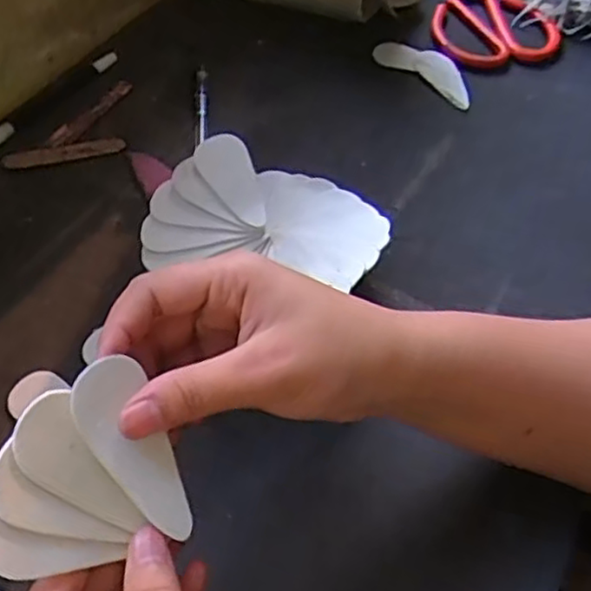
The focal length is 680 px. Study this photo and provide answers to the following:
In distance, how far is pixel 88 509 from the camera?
0.235 meters

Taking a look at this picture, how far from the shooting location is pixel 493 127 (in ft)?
1.701

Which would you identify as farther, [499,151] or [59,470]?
[499,151]

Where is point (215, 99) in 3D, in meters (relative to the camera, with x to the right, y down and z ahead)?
(-0.063, -0.154, 0.522)

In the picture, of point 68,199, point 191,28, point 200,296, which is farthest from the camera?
point 191,28

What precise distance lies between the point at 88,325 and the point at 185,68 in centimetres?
25.3

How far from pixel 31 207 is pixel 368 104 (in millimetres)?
262

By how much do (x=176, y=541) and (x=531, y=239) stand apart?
1.026ft

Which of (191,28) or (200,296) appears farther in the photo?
(191,28)

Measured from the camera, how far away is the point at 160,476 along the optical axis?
246 millimetres

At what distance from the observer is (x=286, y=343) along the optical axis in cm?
24.9

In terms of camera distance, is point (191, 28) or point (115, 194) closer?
point (115, 194)

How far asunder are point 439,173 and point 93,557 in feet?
1.170

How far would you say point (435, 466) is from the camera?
363mm

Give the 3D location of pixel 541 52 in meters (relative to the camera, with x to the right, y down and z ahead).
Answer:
(0.197, -0.197, 0.569)

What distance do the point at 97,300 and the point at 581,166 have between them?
1.131 ft

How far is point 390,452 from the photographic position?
36.6 cm

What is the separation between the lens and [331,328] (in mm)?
256

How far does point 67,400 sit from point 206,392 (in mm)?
49

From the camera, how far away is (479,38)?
578mm

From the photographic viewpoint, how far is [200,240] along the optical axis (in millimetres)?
385

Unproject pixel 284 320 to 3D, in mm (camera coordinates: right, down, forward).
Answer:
(-5, 9, 252)

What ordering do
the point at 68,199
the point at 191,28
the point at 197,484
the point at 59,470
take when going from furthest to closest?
the point at 191,28 > the point at 68,199 > the point at 197,484 > the point at 59,470
